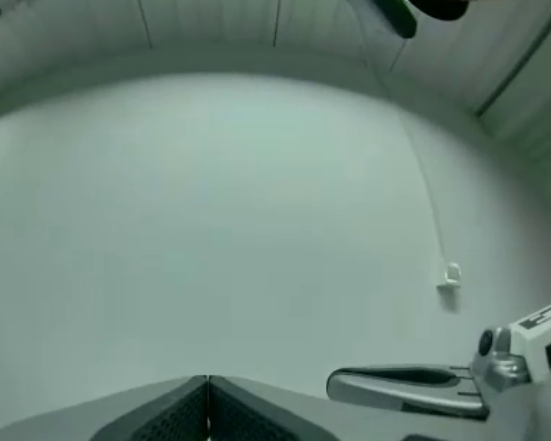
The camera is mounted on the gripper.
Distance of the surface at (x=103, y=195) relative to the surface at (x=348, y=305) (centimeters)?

Best guess: 83.1 centimeters.

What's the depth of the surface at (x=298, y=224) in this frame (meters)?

The camera is 0.654 meters from the surface at (x=298, y=224).

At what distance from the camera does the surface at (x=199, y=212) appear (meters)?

The surface at (x=199, y=212) sits about 0.609 meters away.

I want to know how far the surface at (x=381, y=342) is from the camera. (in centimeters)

Close to 54.7 centimeters.

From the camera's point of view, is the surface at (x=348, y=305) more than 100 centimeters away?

no

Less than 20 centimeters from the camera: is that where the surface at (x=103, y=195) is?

no

